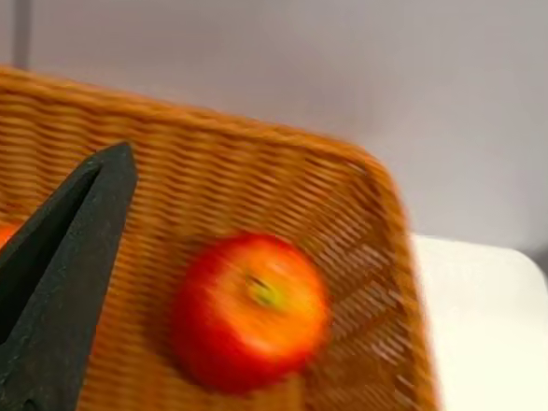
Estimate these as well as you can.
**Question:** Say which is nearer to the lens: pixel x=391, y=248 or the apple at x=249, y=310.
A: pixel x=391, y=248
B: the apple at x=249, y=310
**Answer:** B

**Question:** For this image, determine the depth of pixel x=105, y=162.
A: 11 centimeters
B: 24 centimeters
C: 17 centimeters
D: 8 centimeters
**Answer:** A

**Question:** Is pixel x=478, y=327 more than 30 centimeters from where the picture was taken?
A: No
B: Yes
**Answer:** B

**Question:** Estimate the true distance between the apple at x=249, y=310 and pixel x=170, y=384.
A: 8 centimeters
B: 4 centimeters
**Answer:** A

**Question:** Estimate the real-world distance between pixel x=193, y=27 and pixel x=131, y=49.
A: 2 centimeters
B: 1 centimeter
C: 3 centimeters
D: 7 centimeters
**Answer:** C

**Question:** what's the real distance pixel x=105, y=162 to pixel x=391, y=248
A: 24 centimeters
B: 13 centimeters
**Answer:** A

